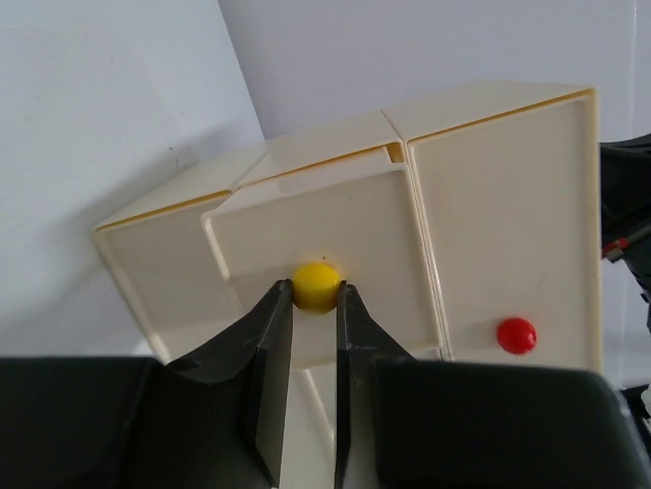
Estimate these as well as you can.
Identify the one closer to the camera: the spot at <445, 209> or the spot at <376, 335>.
The spot at <376, 335> is nearer the lens.

Which has the larger depth value, the spot at <72, 395> or the spot at <388, 346>?
The spot at <388, 346>, I'd say.

Please tell me the depth of the spot at <282, 319> as seen from the camera.
About 110 mm from the camera.

